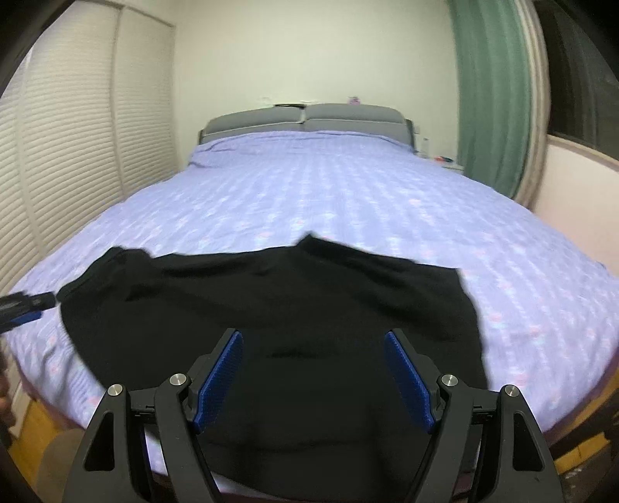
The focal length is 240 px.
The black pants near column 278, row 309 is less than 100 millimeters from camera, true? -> Nope
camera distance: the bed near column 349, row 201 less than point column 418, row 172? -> Yep
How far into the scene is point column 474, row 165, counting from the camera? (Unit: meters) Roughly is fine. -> 1.57
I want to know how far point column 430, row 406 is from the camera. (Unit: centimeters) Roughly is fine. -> 6
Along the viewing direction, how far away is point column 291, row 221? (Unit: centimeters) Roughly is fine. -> 41
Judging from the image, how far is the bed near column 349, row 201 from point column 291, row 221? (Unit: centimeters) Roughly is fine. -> 16
